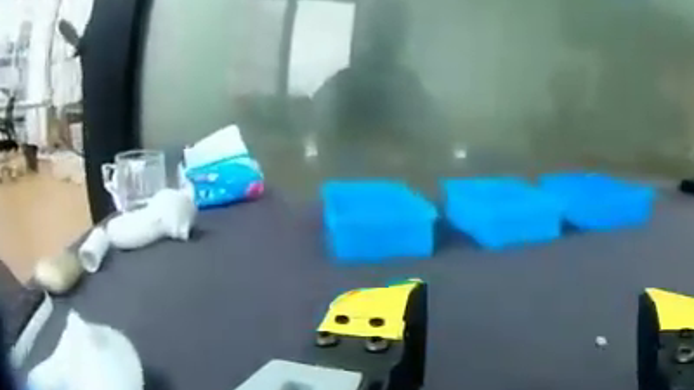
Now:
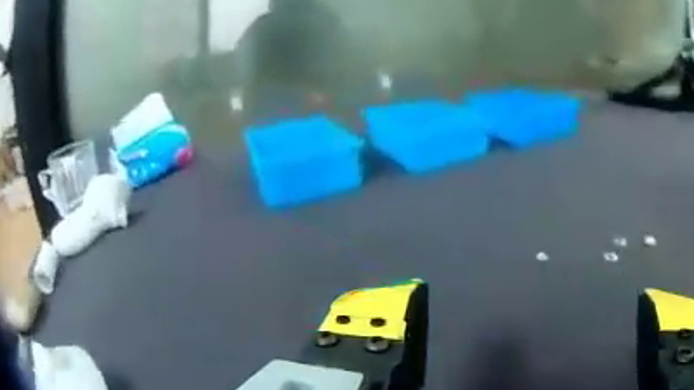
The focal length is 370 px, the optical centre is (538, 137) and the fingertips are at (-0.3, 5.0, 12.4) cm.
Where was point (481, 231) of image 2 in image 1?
[546, 310]
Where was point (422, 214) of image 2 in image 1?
[490, 288]
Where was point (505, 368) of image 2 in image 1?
out of view
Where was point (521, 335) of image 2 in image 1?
out of view
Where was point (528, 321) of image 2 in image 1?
out of view
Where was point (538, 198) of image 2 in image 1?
[605, 283]
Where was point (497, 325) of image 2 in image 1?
[540, 389]
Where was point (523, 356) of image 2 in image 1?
out of view
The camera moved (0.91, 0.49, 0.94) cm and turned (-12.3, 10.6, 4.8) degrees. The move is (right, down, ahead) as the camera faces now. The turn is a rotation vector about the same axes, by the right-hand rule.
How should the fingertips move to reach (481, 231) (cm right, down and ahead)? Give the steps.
Match in image 1: (546, 310)
Lens distortion: small
Corrected for the turn = (546, 310) rotated by (12.3, -10.6, -4.8) degrees = (489, 223)
Disparity in x = 489 − 481 = 8 px, too small to triangulate
Depth ≈ 29.5 cm
Right of the camera ≈ -4.7 cm
Down from the camera ≈ 7.7 cm
Offset = (right, down, depth) − fingertips = (-4.7, 7.7, 29.5) − (-0.3, 5.0, 12.4) = (-4.4, 2.7, 17.1) cm
Would the fingertips close on that exact spot? no
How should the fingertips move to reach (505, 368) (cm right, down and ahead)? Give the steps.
Match in image 1: out of view, so can't triangulate
Depth ≈ 16.0 cm
Right of the camera ≈ -1.7 cm
Down from the camera ≈ 11.7 cm
Offset = (right, down, depth) − fingertips = (-1.7, 11.7, 16.0) − (-0.3, 5.0, 12.4) = (-1.4, 6.7, 3.6) cm
Would the fingertips close on that exact spot? no
